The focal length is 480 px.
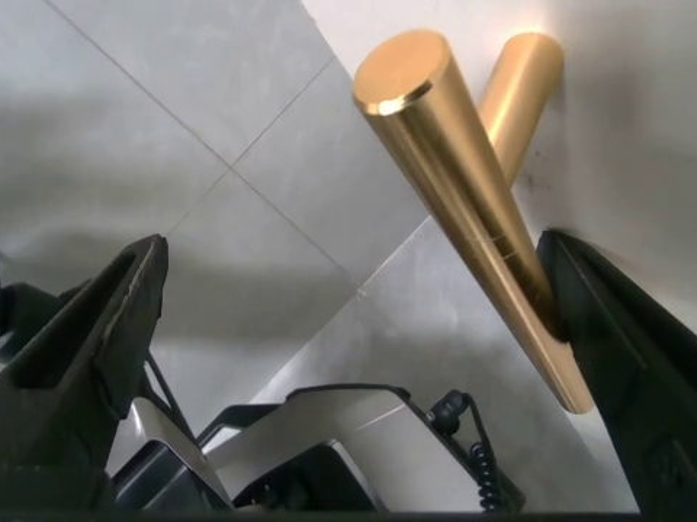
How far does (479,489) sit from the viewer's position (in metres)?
0.701

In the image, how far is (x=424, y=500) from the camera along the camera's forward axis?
0.716m

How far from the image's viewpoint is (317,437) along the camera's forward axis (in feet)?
2.580

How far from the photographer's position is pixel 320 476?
0.765 m

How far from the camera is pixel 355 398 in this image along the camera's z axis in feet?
2.604

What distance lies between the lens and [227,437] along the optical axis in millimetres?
828

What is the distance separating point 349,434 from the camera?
0.776 m

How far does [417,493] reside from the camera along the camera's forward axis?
0.721m

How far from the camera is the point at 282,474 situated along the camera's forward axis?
0.769 meters

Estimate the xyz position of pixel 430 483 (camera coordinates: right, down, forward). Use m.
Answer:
(0.123, 0.336, 0.722)
